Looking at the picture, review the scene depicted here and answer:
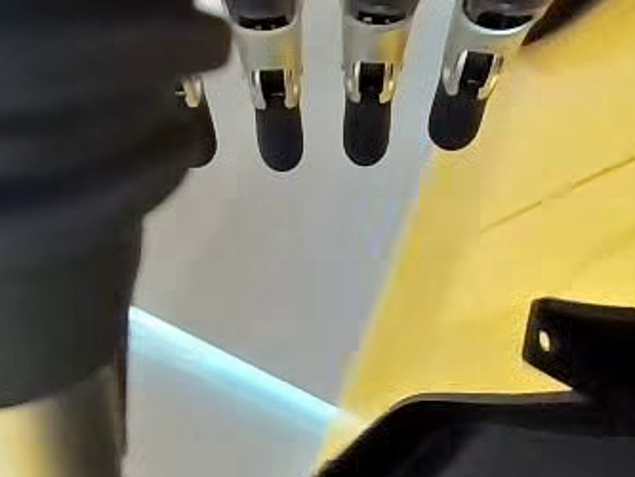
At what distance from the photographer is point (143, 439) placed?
620 mm

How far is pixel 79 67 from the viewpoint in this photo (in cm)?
5.7

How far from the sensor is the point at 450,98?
0.18 meters

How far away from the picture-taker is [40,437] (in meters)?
0.09

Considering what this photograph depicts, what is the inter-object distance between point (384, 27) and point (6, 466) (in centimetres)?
13.0

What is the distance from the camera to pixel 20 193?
0.06m

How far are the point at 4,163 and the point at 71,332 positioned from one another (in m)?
0.03

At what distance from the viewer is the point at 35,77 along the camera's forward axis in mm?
55

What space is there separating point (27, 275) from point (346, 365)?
66.7cm

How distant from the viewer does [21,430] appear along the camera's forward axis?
86 millimetres

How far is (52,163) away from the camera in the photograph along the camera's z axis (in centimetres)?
6.1

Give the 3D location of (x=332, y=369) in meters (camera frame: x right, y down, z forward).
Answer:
(0.018, 0.157, 0.716)

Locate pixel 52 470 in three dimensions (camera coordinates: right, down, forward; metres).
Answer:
(-0.040, 0.035, 0.092)

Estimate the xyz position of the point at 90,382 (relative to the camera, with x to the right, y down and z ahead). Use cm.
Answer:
(-3.3, 2.1, 8.9)

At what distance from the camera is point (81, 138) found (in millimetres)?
61

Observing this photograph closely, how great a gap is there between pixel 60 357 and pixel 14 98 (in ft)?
0.13
